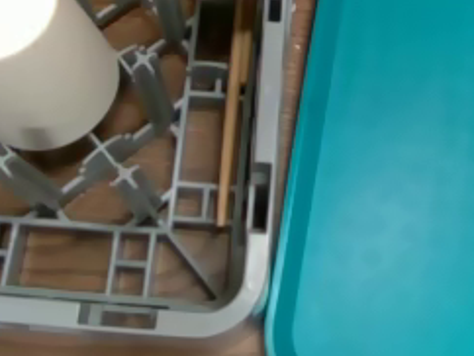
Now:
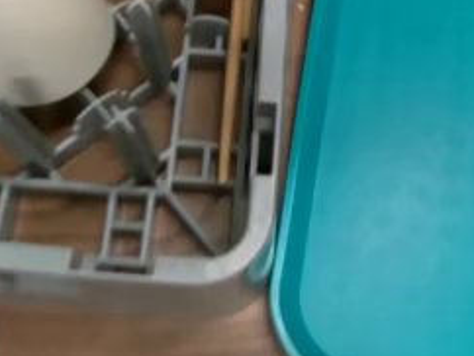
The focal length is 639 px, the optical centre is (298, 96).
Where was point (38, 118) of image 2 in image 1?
[46, 160]
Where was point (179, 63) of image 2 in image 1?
[180, 105]
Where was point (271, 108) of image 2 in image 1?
[266, 166]
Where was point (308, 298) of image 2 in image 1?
[301, 331]
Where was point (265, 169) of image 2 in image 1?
[261, 224]
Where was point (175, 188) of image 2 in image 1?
[175, 227]
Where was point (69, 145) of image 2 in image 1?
[75, 185]
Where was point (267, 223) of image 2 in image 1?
[262, 275]
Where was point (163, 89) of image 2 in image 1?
[165, 129]
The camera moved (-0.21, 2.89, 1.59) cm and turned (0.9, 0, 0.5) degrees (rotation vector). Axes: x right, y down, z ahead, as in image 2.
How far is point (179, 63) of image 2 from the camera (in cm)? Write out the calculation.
Same point in image 1: (180, 105)
Lens distortion: small
With the camera's turn undone = (180, 105) rotated by (-0.9, 0, -0.5) degrees = (180, 116)
Shift in y = 116 - 63 = 53 px
Pixels from centre = 116 - 96 = 20 px
Depth = (focal length * move down - pixels from centre * move ahead) / shift = (639 * 2.89 - 20 * 1.59) / 53 = (1846.71 - 31.8) / 53 = 1814.91 / 53 = 34.2 cm
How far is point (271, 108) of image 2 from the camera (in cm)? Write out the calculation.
Same point in image 1: (266, 166)
Lens distortion: small
With the camera's turn undone = (266, 166) rotated by (-0.9, 0, -0.5) degrees = (267, 176)
Shift in y = 176 - 108 = 68 px
Pixels from centre = 176 - 96 = 80 px
Depth = (focal length * move down - pixels from centre * move ahead) / shift = (639 * 2.89 - 80 * 1.59) / 68 = (1846.71 - 127.2) / 68 = 1719.51 / 68 = 25.3 cm
